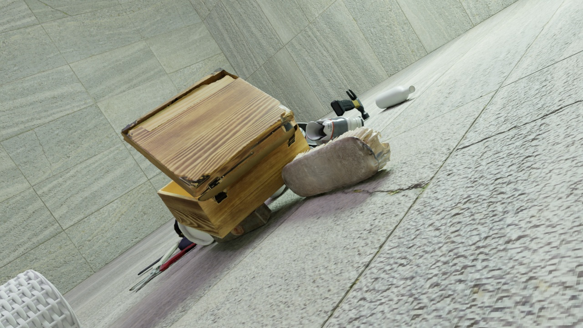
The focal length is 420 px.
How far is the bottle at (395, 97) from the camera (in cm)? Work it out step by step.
Edges: (375, 103), (415, 87)
Physical size ≈ 13.4 cm
Size in pixels = sqrt((415 - 375)^2 + (103 - 87)^2) = 43 px
Distance from the camera = focal length * physical size / size in pixels = 420 * 13.4 / 43 = 130.9 cm
